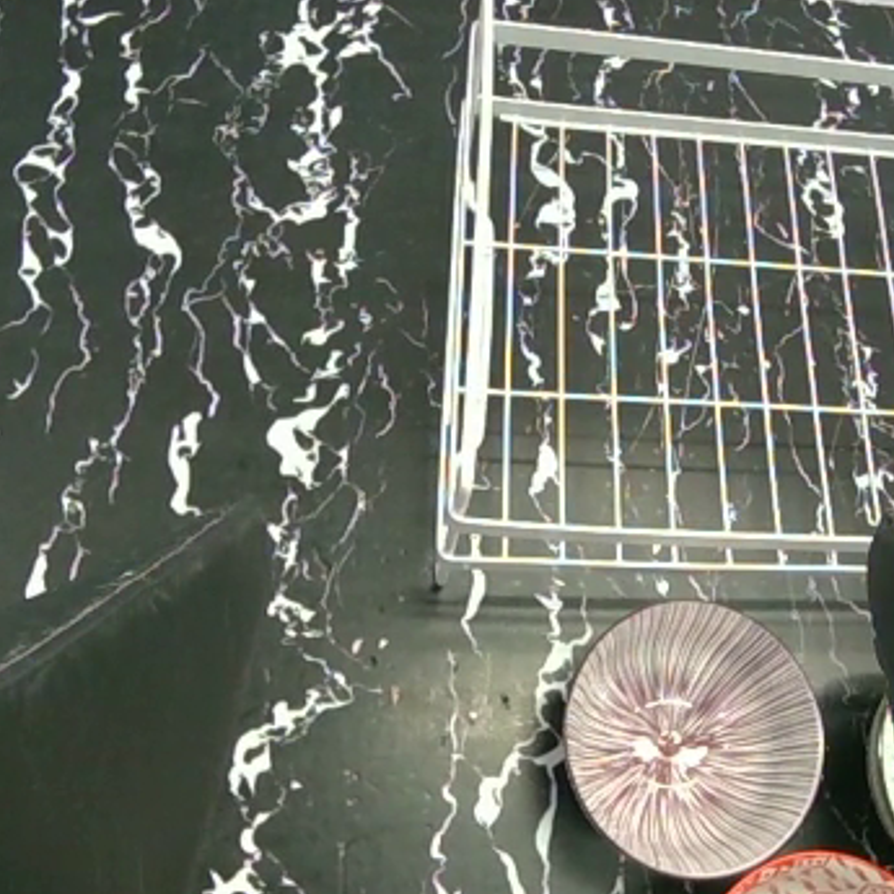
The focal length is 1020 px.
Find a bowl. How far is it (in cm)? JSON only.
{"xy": [690, 732], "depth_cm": 46.7}
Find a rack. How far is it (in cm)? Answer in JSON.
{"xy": [783, 296], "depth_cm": 59.4}
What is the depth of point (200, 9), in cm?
60.6
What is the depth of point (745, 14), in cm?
68.6
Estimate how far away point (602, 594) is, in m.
0.500
